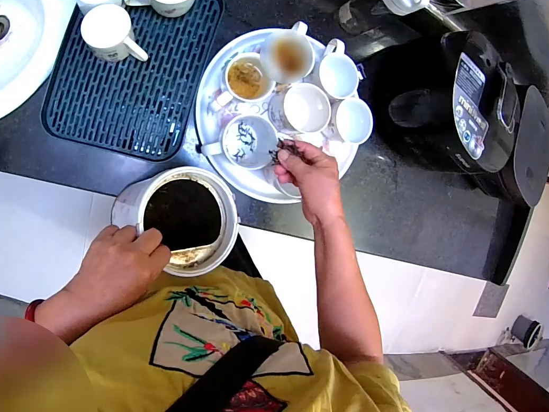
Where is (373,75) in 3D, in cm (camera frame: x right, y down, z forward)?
(21.4, -26.4, 61.1)

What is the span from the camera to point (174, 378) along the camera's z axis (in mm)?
213

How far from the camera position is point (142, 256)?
0.30 metres

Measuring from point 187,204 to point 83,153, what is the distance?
201 mm

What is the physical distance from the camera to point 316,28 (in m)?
0.56

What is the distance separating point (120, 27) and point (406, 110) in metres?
0.52

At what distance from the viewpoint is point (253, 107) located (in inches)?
21.76

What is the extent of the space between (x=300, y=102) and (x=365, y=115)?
136 millimetres

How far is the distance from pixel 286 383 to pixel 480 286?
2.38 m

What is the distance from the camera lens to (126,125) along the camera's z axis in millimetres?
478

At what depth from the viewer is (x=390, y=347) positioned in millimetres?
1726

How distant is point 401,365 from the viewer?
1.62m

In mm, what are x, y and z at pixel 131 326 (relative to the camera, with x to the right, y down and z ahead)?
(-124, 109, 255)

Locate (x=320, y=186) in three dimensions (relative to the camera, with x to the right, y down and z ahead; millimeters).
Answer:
(60, -25, 417)

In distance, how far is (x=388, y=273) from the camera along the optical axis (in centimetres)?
160.2

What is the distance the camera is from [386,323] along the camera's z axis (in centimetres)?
166.7

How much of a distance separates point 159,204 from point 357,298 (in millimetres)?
318
